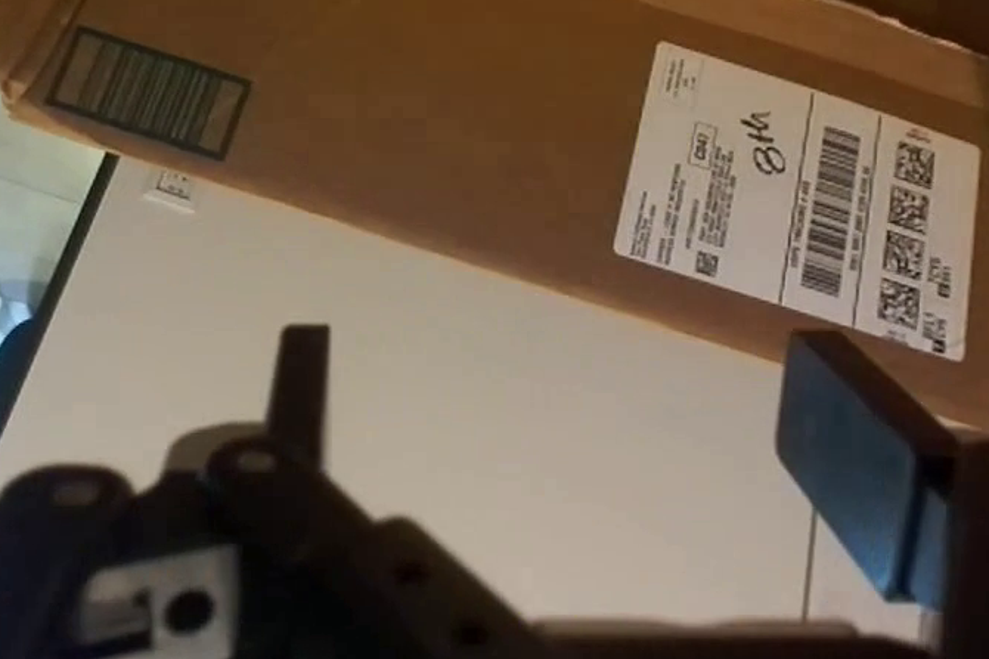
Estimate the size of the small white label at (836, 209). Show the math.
True size ≈ 14.7 cm
Endpoints: (634, 146), (972, 252)
Size in pixels = √((972 − 634)² + (252 − 146)²) = 354 px
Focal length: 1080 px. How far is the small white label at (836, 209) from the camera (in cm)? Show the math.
Distance = focal length × true size / size in pixels = 1080 × 14.7 / 354 = 44.8 cm
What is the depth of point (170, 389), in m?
1.59
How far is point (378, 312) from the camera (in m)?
1.69
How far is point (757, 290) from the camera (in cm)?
43.4
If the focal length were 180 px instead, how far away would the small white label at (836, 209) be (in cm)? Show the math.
Distance = focal length × true size / size in pixels = 180 × 14.7 / 354 = 7.5 cm
